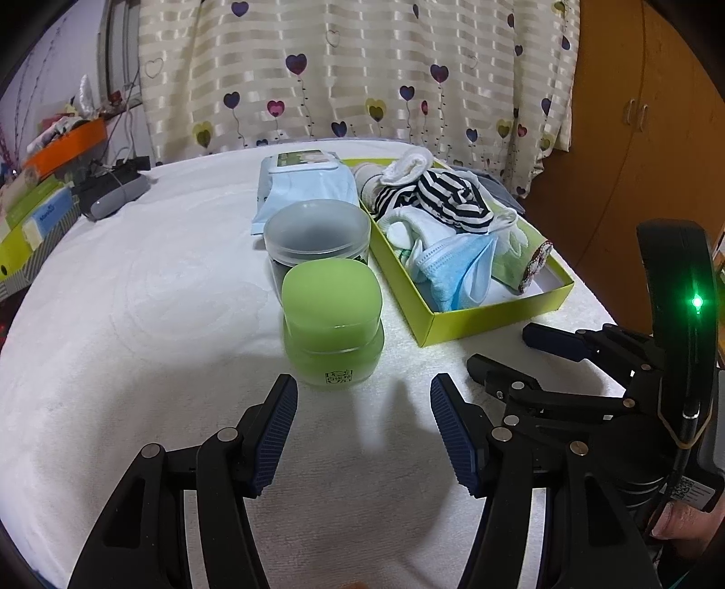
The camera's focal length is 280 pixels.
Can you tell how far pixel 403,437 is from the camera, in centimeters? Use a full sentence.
In this image, the depth of pixel 403,437 is roughly 14.1 cm.

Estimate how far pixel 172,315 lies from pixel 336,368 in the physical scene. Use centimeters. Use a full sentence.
The vector from pixel 336,368 to pixel 172,315 has a length of 15.1 cm.

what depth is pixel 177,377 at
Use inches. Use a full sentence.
Pixel 177,377 has a depth from the camera of 6.0 in.

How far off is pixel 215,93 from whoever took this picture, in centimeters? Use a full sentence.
Pixel 215,93 has a depth from the camera of 45.8 cm.

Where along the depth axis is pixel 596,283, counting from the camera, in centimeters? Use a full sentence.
The depth of pixel 596,283 is 72.8 cm.

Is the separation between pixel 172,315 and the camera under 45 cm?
Yes

